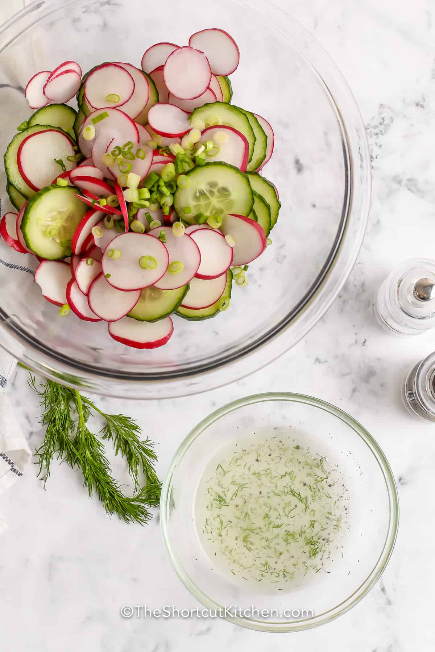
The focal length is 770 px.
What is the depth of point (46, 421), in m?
0.501
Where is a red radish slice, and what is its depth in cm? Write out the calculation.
Location: (133, 260)
Edge pixels: (103, 273), (167, 250)
Apparent span = √((167 - 103)² + (273 - 250)²) = 68 px
Actual span ≈ 3.5 cm
Distance = focal length × actual span / apparent span = 770 × 3.5 / 68 = 39.6 cm
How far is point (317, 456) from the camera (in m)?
0.503
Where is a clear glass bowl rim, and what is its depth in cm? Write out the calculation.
Location: (381, 558)
Edge pixels: (232, 401), (338, 615)
Apparent span = √((338 - 232)² + (615 - 401)²) = 239 px
Actual span ≈ 14.8 cm
Distance = focal length × actual span / apparent span = 770 × 14.8 / 239 = 47.7 cm
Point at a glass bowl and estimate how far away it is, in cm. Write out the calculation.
Location: (353, 542)
Edge pixels: (281, 393), (289, 630)
Apparent span = √((289 - 281)² + (630 - 393)²) = 237 px
Actual span ≈ 15.3 cm
Distance = focal length × actual span / apparent span = 770 × 15.3 / 237 = 49.7 cm
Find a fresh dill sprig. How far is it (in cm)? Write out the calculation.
Location: (92, 450)
Edge pixels: (29, 381), (151, 506)
Apparent span = √((151 - 29)² + (506 - 381)²) = 175 px
Actual span ≈ 11.3 cm
Distance = focal length × actual span / apparent span = 770 × 11.3 / 175 = 49.7 cm
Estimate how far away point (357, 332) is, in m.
0.506
